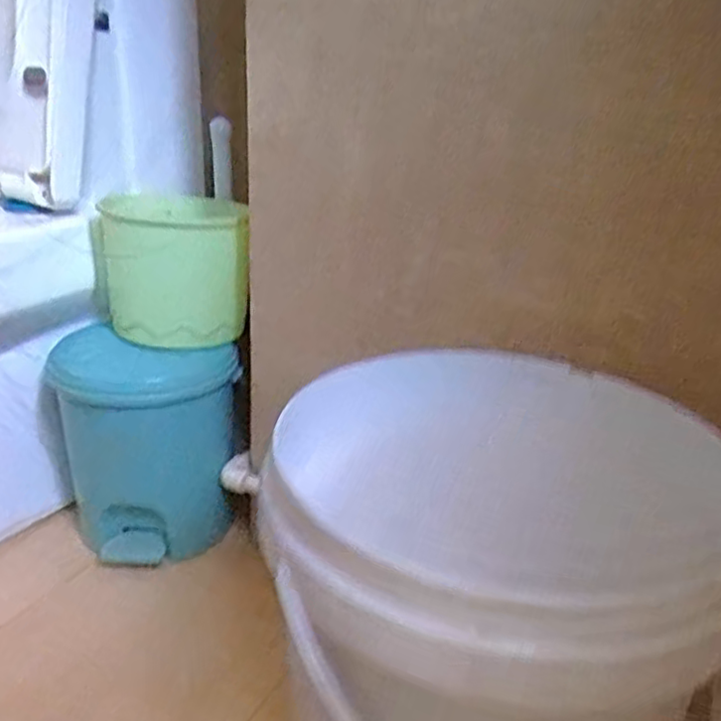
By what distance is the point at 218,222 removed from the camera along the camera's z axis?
69.5 cm

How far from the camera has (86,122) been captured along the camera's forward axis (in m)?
0.747

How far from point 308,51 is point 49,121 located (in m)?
0.308

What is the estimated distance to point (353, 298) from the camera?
683mm

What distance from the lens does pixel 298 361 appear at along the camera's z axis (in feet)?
2.412

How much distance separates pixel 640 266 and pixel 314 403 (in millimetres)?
264

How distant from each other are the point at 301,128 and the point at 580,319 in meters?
0.317

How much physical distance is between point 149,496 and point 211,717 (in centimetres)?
26.4

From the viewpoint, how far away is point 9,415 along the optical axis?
82.7 centimetres

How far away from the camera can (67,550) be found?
32.53 inches

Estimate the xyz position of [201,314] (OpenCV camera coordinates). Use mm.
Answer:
(-178, -52, 728)

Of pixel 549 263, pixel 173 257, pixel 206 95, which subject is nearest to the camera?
pixel 549 263

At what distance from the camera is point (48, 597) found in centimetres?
75.5

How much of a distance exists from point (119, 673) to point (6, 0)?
706 mm

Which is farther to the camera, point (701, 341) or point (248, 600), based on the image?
point (248, 600)

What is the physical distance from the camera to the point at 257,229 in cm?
69.4

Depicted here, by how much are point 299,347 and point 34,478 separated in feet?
1.327

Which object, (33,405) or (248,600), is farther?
(33,405)

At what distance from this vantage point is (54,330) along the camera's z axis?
80.4 cm

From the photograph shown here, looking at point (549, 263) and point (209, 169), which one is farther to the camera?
point (209, 169)

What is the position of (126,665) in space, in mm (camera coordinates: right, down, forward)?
(-244, 319, 680)

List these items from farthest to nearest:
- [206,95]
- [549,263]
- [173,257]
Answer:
[206,95]
[173,257]
[549,263]

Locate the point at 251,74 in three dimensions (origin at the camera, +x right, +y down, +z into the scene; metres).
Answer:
(-0.102, -0.268, 0.610)
